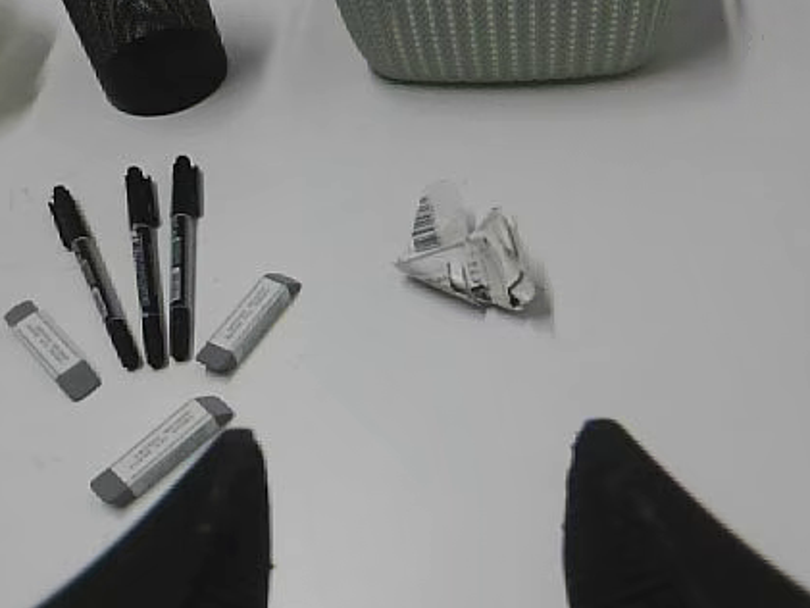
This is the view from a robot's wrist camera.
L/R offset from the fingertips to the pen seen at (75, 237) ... 17 cm to the left
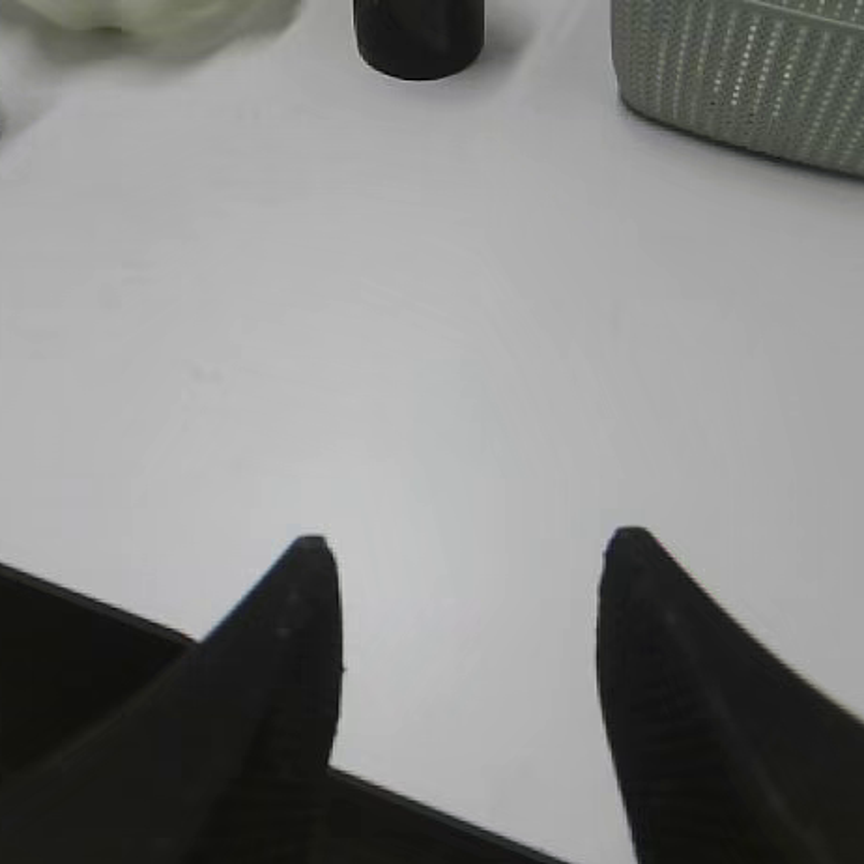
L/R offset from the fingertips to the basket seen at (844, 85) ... 18 cm to the right
